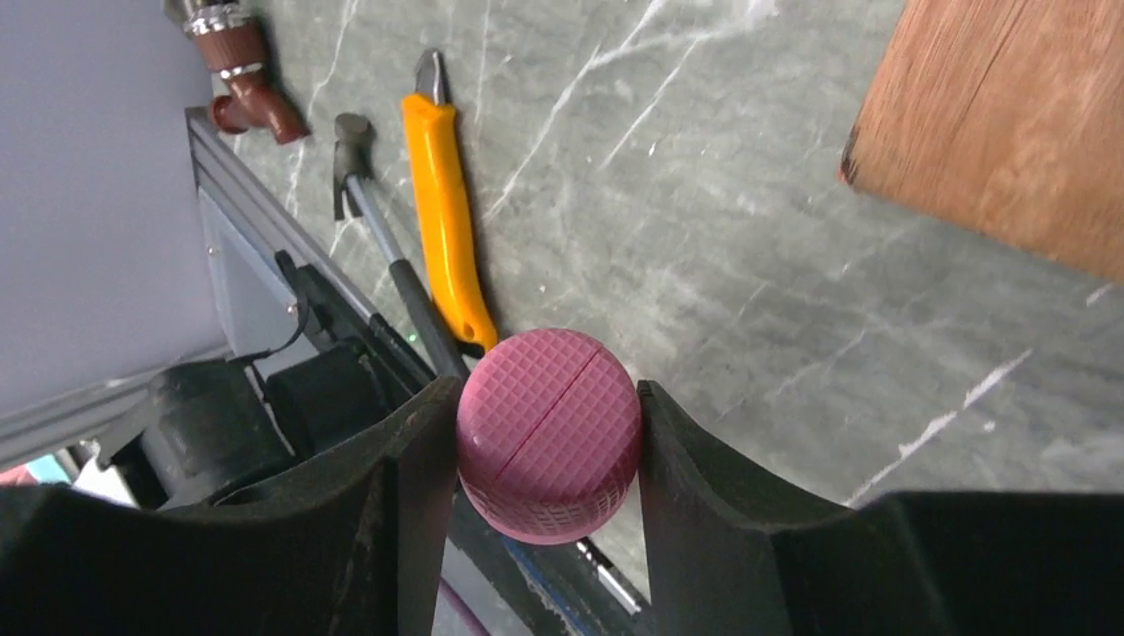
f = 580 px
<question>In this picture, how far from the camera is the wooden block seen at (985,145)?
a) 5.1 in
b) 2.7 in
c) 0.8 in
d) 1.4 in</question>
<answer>a) 5.1 in</answer>
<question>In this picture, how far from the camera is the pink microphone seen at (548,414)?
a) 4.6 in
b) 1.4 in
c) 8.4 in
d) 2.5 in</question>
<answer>a) 4.6 in</answer>
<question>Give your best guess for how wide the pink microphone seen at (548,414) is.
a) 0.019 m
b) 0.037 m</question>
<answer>b) 0.037 m</answer>
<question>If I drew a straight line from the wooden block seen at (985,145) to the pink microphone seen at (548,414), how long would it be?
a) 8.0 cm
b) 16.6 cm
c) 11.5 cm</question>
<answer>c) 11.5 cm</answer>
